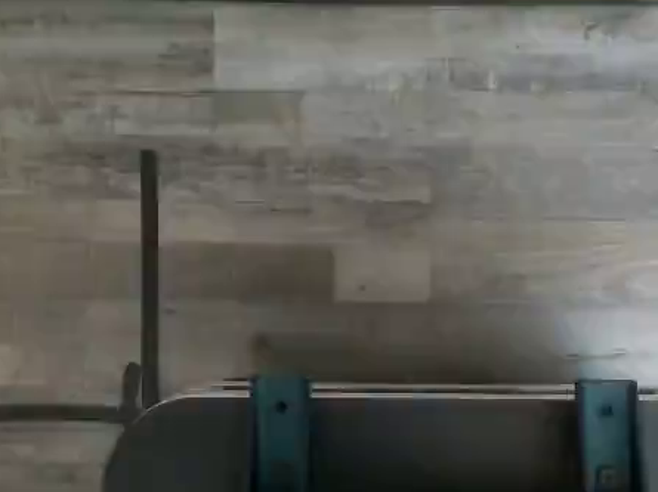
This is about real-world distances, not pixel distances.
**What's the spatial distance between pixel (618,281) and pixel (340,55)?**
around 39.8 centimetres

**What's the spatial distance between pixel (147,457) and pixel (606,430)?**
around 33.9 centimetres

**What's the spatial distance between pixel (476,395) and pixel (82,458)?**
around 52.8 centimetres

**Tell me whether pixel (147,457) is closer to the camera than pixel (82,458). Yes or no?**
yes

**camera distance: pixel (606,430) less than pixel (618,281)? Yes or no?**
yes

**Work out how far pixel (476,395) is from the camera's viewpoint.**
around 67.4 centimetres

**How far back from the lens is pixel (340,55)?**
around 100.2 centimetres

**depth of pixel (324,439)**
around 66.8 centimetres

